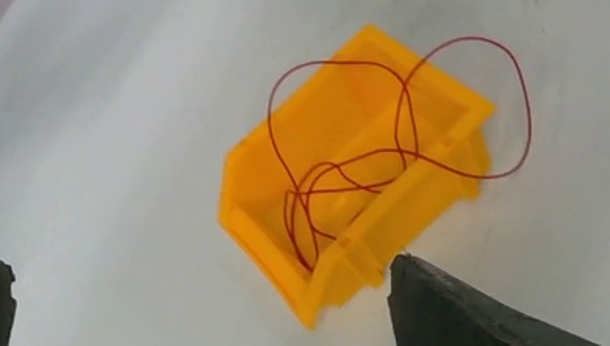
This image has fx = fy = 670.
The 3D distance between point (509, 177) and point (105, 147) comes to thirty-seven centimetres.
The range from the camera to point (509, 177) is forty-eight centimetres.
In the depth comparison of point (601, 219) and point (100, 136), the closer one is point (601, 219).
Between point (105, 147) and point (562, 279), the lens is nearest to point (562, 279).
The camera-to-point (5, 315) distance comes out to thirteen centimetres.
